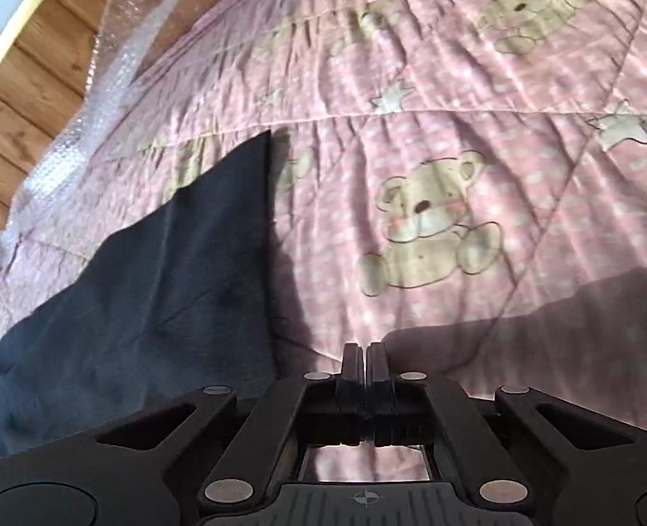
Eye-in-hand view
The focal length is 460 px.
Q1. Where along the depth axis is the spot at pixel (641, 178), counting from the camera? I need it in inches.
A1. 5.6

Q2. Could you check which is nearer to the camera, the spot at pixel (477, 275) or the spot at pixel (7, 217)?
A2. spot at pixel (477, 275)

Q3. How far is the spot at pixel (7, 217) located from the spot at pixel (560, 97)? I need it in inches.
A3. 30.4

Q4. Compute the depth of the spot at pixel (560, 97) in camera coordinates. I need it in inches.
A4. 7.1

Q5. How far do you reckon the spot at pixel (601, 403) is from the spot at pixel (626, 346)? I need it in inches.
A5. 0.8

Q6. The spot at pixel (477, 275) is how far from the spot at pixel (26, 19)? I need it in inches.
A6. 23.2

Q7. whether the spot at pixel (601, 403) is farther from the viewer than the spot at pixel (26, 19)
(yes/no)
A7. no

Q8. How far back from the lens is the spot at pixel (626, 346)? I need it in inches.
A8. 4.8

